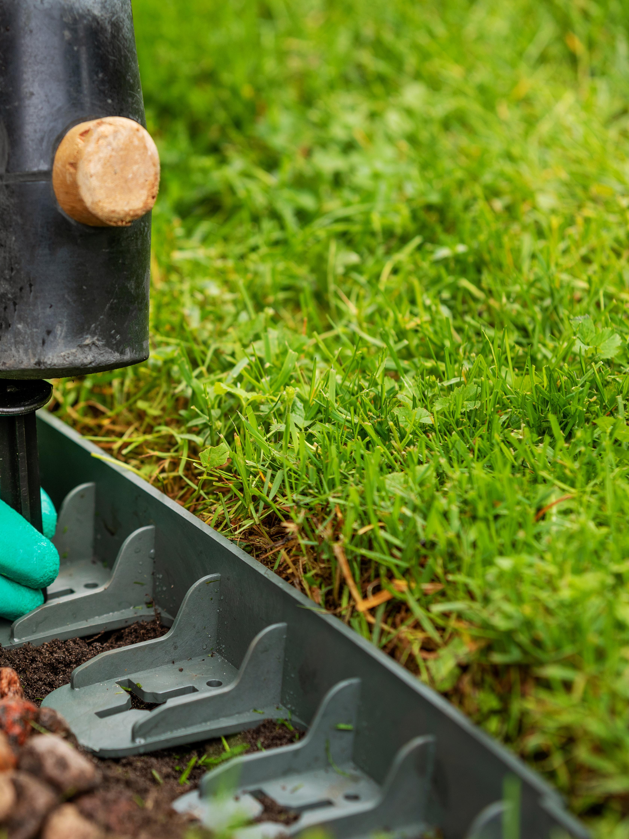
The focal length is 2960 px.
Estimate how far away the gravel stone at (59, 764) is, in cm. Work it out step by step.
Opposite edges: (25, 742), (98, 785)
Real size ≈ 2.7 cm
Apparent size = √((98 - 25)² + (785 - 742)²) = 85 px
Depth = focal length × real size / apparent size = 2960 × 2.7 / 85 = 94.0 cm
